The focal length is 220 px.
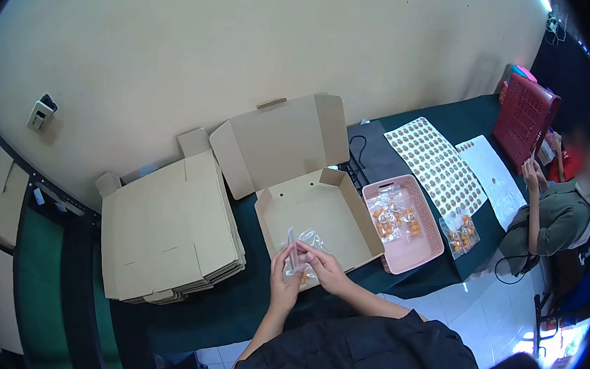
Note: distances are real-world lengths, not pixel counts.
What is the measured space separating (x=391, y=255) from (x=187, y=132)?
31.51 inches

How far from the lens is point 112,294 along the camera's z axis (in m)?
0.394

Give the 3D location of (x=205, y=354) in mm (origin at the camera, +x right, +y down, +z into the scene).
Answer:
(-605, 1185, 1067)

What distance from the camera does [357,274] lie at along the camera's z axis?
0.650 metres

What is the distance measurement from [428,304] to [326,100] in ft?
4.860

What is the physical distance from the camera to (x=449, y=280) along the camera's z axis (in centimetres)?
61.4

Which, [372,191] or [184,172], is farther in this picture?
[372,191]

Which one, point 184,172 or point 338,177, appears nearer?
point 184,172

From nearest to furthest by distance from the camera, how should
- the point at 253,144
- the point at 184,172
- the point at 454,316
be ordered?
the point at 184,172
the point at 253,144
the point at 454,316

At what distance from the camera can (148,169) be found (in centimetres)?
66.4

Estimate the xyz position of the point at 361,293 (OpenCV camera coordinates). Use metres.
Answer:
(0.134, 0.217, 0.381)

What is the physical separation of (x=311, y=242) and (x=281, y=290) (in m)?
0.301

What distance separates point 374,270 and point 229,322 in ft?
1.713

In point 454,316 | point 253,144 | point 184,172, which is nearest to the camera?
point 184,172

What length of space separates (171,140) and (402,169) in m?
0.856

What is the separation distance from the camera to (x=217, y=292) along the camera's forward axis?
1.997 ft

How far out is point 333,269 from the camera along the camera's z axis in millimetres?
399

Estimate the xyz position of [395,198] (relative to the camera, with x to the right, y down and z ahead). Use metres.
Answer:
(0.379, 0.051, 0.755)

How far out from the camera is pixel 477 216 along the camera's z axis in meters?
0.673

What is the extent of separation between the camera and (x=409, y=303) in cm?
120.5

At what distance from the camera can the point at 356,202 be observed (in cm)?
70.8

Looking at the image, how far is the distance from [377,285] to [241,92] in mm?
817
